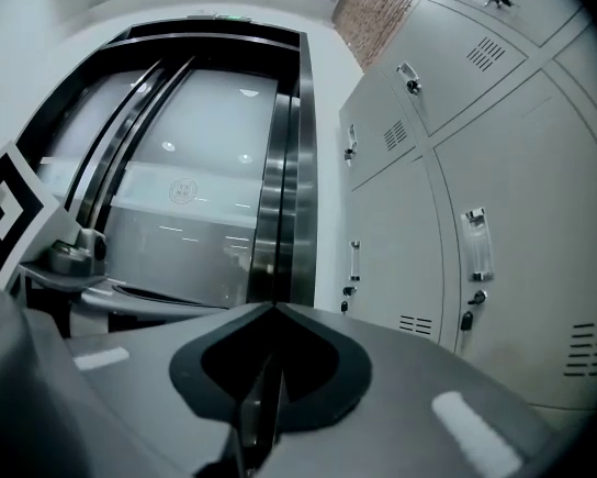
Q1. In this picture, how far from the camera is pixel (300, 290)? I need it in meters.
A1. Around 0.47m.

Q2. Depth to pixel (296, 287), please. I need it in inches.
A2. The depth is 18in.

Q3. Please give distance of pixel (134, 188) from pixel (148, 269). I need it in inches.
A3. Somewhere around 15in.

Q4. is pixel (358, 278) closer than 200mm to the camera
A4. no

